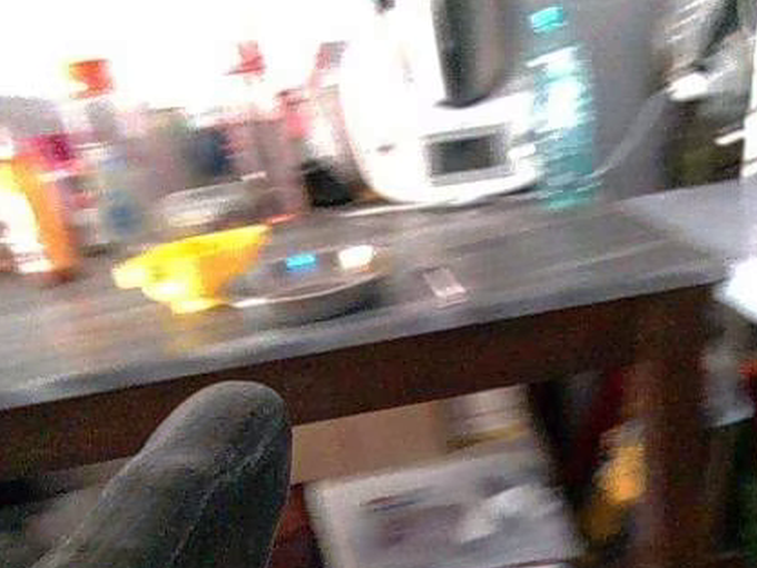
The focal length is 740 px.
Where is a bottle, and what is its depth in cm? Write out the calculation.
Position in the image: (561, 120)
Opposite edges: (533, 108), (591, 104)
Size in the image = sqrt((591 - 533)^2 + (108 - 104)^2) = 58 px
Physical size ≈ 6.9 cm
Depth = focal length * physical size / size in the image = 740 * 6.9 / 58 = 88.0 cm
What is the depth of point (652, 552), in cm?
80.6
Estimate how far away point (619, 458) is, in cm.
108.8
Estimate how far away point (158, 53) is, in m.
1.105
